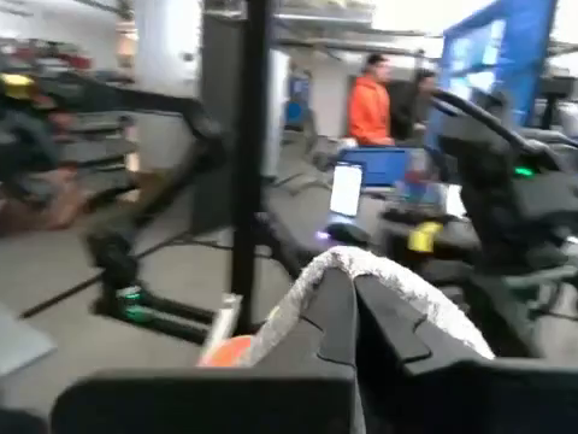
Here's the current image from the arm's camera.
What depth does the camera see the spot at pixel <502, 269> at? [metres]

0.315 m.

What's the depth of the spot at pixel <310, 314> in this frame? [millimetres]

76 mm.

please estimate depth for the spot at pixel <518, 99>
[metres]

0.699 m.

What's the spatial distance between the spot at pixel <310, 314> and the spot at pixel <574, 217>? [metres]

0.298 m.

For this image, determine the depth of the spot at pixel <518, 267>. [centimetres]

31.3 cm.

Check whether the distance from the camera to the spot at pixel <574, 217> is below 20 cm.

No.

